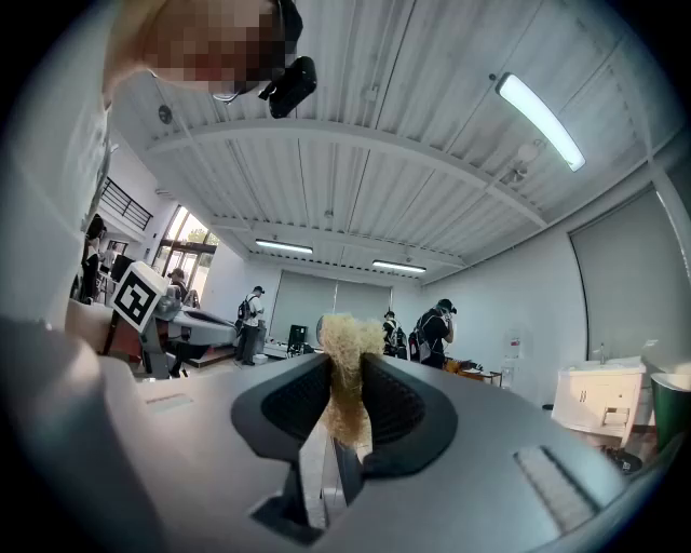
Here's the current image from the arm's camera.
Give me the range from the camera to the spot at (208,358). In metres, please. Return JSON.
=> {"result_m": 2.366}
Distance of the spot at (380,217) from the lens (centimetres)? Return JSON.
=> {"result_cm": 236.0}
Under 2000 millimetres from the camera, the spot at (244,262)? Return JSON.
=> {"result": false}
